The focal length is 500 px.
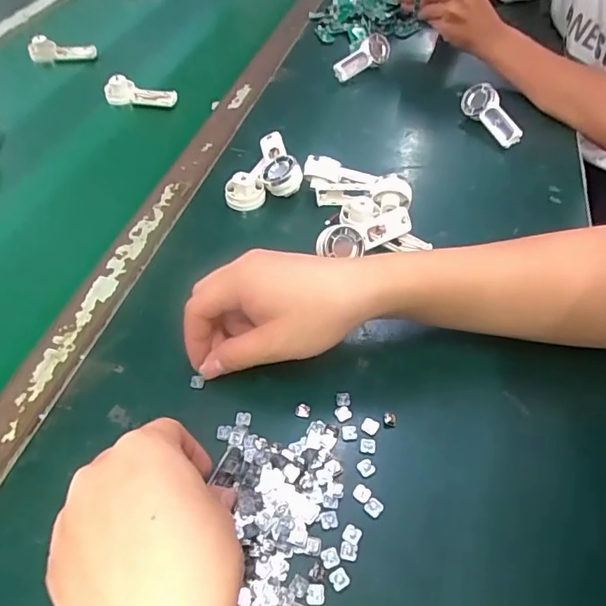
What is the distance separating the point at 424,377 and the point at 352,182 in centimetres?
20.9

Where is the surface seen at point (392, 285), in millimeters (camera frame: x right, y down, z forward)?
(59, -12, 334)

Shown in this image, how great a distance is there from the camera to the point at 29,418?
14.21 inches

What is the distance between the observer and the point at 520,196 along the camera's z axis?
0.533 m

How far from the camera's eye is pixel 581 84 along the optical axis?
0.594 metres

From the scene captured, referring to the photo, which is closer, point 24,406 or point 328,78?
point 24,406

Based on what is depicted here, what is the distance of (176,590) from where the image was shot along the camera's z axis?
0.190 metres

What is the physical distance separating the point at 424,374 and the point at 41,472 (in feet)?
0.922

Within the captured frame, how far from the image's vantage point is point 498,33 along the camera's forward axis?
2.014 feet

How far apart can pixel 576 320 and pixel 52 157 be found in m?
0.577

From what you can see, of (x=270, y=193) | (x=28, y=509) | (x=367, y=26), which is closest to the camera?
(x=28, y=509)

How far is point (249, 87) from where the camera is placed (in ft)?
2.121

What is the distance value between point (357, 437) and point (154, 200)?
12.35 inches

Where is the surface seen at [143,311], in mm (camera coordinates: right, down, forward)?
(-134, 7, 425)

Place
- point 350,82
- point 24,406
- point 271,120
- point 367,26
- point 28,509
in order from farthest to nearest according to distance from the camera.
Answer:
point 367,26 > point 350,82 > point 271,120 > point 24,406 > point 28,509

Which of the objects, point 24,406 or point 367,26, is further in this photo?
point 367,26

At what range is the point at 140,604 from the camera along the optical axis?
0.187m

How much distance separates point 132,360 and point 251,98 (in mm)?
385

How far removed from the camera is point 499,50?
618 mm

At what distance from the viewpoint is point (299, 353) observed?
34.7 centimetres

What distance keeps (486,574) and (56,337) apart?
35.1 centimetres

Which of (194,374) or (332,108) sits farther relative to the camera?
(332,108)

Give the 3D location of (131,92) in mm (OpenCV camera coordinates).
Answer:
(-212, -260, 624)
